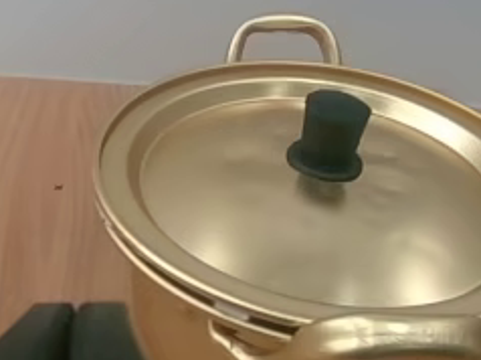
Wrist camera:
Q: Can you estimate how long the black knob is?
A: 3.4 cm
Q: Estimate the black knob's real width, not how big it looks in the image.
A: 2.1 cm
Q: distance from camera to the black knob?
A: 27.8 cm
